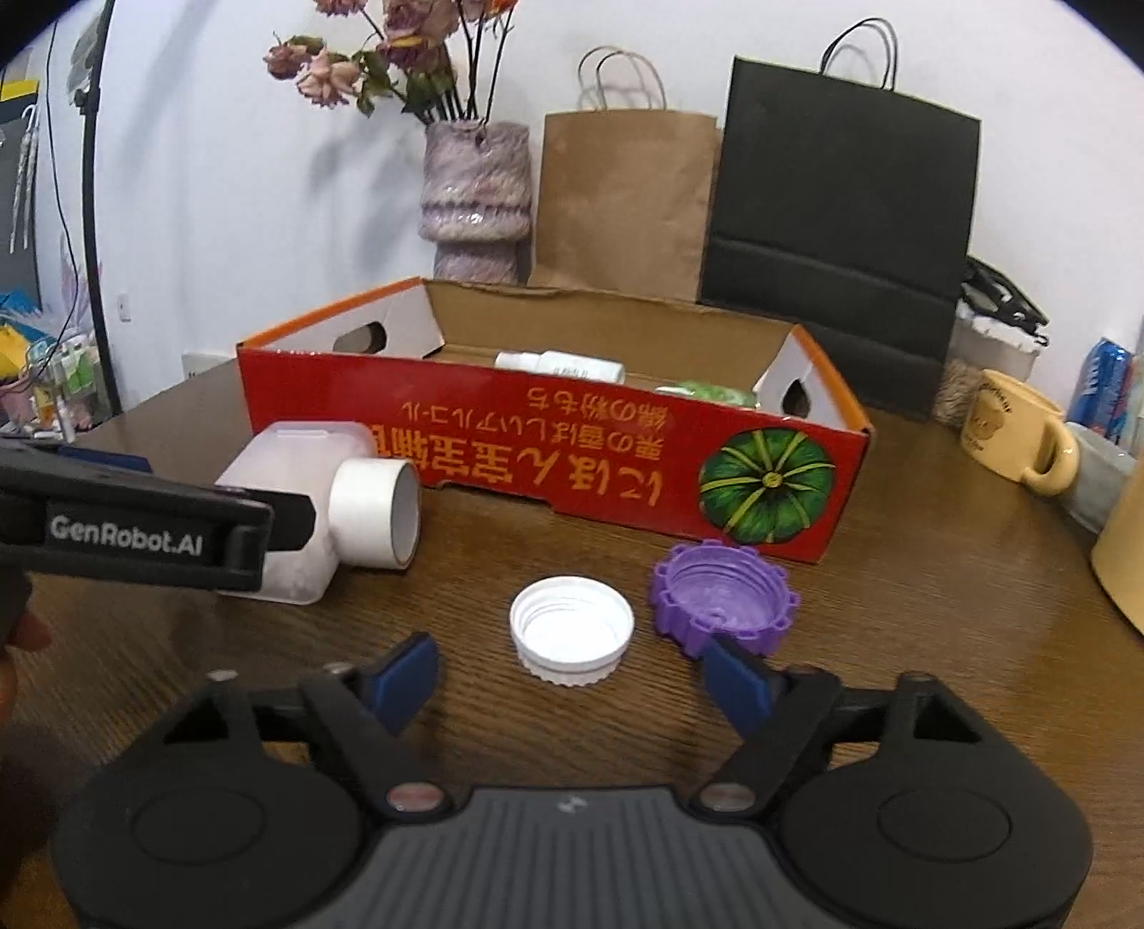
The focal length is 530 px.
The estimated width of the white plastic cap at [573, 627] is 0.039 metres.
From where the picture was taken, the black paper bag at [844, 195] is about 0.382 metres away.
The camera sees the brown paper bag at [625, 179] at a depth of 0.491 metres.
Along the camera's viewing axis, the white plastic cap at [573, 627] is 0.169 metres out.
